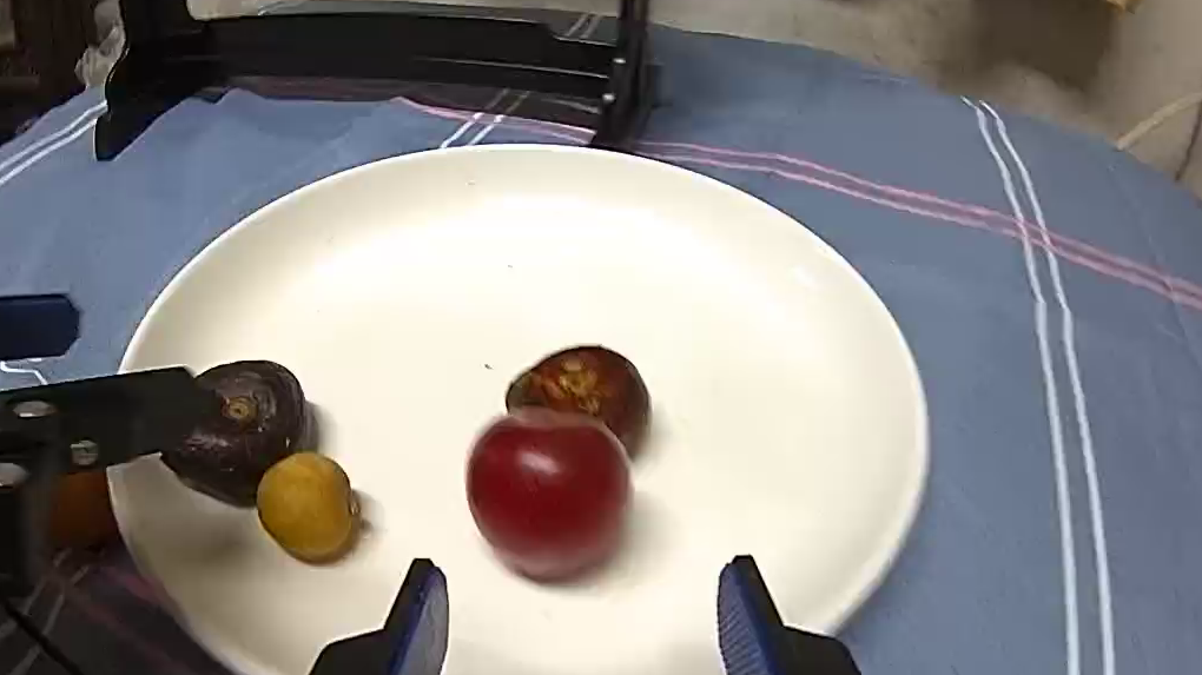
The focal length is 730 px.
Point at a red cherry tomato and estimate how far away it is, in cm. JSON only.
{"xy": [548, 477], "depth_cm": 17.0}
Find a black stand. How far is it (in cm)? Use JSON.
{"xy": [174, 57], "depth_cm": 41.5}
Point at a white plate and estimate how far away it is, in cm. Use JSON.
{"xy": [410, 280], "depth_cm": 27.9}
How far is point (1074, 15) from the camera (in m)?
0.702
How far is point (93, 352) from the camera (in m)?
0.248
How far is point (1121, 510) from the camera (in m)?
0.201
